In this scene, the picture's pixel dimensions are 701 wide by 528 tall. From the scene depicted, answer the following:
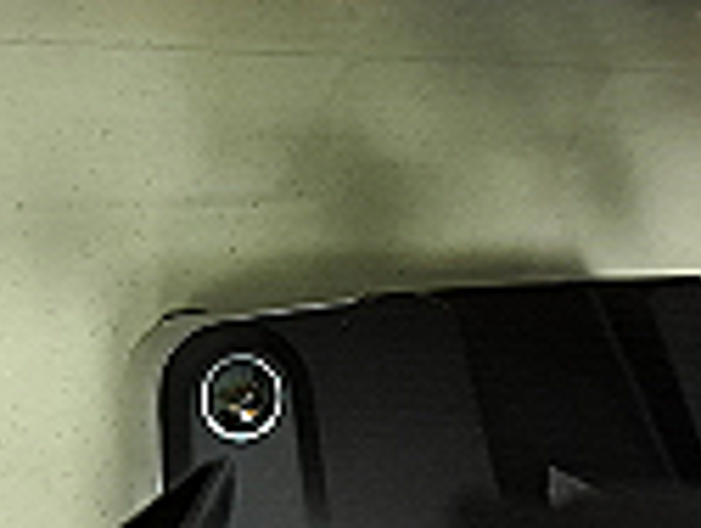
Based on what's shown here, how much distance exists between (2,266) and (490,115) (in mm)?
713

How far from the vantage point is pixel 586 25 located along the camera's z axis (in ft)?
3.04

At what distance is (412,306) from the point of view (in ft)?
1.31

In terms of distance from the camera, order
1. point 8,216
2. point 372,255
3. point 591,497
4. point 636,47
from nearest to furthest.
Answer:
point 591,497 → point 8,216 → point 372,255 → point 636,47

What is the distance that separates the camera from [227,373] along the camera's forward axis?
0.32m

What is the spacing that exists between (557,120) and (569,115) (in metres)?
0.03

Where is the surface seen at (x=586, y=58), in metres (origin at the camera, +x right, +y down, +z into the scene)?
(0.401, -0.352, 0.910)

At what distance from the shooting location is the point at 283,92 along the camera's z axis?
2.335ft

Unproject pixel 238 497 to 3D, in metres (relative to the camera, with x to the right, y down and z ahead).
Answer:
(-0.070, 0.145, 0.312)

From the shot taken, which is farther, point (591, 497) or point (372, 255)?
point (372, 255)

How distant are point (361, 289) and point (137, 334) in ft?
0.95

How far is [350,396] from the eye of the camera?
359 millimetres

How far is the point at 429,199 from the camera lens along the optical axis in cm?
75.5

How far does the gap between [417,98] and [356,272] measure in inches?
11.56

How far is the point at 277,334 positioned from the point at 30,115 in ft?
1.56

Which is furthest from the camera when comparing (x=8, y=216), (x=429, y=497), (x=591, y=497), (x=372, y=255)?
(x=372, y=255)

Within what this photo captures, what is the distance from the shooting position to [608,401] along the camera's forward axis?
46.9 centimetres

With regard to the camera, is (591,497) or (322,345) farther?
(322,345)

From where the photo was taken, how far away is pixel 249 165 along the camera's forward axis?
2.207 ft

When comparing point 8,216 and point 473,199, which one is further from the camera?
point 473,199

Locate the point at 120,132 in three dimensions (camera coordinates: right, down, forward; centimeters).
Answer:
(-29.2, -16.8, 62.5)

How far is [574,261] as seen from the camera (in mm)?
821

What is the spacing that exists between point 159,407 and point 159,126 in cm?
44.7
